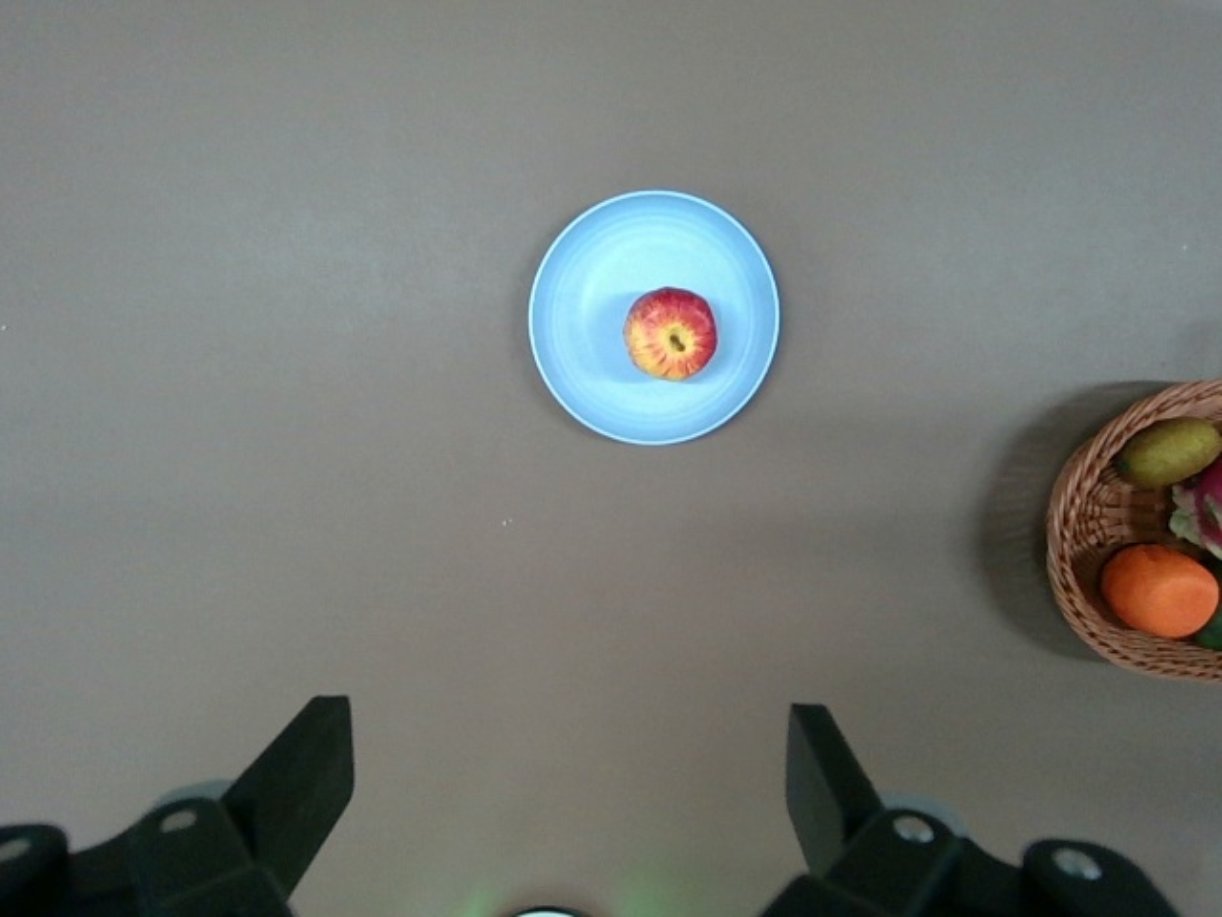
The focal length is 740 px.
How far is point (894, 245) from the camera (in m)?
0.60
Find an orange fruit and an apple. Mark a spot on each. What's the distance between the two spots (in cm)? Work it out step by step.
Orange fruit: at (1165, 593), depth ≈ 57.1 cm
Apple: at (669, 329), depth ≈ 55.0 cm
Gap across the image ≈ 43.7 cm
Depth gap = 57.1 - 55.0 = 2.1 cm
Straight-line distance = √(gap across the image² + depth gap²) = √(43.7² + 2.1²) = 43.8 cm
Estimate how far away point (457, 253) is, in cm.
60.5
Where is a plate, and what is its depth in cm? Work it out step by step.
Position in the image: (638, 243)
Edges: (653, 191), (653, 444)
Apparent size = 444 - 191 = 253 px
Physical size ≈ 19.9 cm
Distance = focal length × physical size / apparent size = 740 × 19.9 / 253 = 58.2 cm
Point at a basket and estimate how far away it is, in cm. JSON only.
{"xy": [1100, 514], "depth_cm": 61.6}
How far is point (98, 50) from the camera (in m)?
0.58
